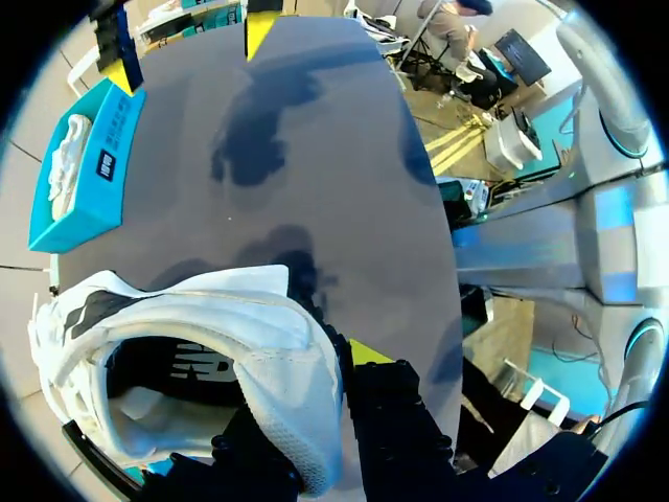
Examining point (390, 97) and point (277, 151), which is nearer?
point (277, 151)

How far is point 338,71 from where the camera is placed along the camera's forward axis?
385 mm

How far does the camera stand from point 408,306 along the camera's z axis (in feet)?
1.22

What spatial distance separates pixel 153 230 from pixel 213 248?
0.14 metres

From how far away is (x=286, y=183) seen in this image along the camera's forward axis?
348 mm

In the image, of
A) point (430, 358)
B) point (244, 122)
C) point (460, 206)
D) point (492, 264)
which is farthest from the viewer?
point (460, 206)

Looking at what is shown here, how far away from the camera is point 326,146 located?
365mm

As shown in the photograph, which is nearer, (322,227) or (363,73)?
(322,227)

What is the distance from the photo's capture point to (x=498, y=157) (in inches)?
52.07

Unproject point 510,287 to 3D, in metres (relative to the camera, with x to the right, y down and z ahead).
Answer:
(0.589, 0.103, 0.554)

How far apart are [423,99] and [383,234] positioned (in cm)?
174.0

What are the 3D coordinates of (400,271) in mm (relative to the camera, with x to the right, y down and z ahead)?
(119, 27, 374)

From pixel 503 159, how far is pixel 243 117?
192.6 cm

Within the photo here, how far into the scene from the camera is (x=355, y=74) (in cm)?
39.3

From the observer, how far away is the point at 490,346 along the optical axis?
4.295 ft

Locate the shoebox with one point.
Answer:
(89, 157)

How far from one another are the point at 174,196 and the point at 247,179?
0.14 meters

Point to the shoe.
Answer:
[209, 335]

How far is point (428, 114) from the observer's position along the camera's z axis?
1371 millimetres
